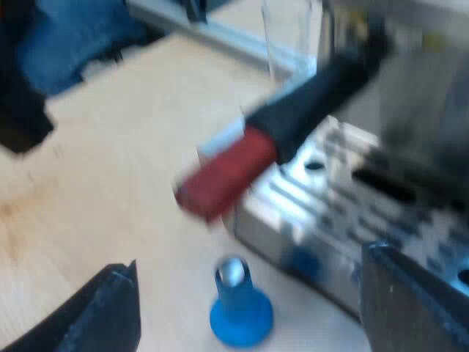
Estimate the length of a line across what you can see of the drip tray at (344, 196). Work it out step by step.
Real size: about 13.3 cm
Opposite edges: (324, 293), (406, 160)
Size in the image = sqrt((406 - 324)^2 + (293 - 160)^2) = 156 px
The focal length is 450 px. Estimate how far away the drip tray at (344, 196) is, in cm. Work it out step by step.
Depth = focal length * real size / size in the image = 450 * 13.3 / 156 = 38.4 cm
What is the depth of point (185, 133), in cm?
53.9
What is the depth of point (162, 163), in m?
0.506
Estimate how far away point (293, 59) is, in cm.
48.9
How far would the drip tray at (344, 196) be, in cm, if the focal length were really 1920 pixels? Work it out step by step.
Depth = focal length * real size / size in the image = 1920 * 13.3 / 156 = 163.7 cm
